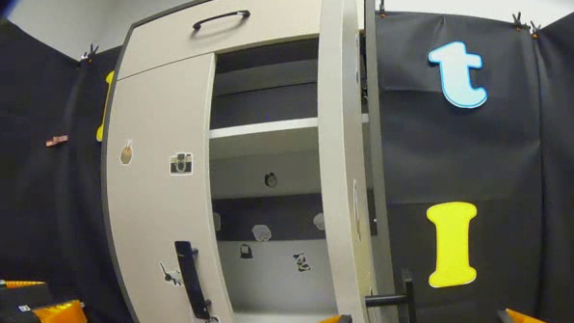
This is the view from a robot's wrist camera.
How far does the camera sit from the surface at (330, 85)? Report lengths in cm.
18.7 cm
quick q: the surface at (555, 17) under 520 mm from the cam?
no
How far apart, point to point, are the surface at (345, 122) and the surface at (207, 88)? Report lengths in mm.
369 mm
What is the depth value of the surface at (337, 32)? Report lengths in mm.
191 mm
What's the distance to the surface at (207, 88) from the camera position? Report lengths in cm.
50.0 cm
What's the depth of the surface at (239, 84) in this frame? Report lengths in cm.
74.2 cm
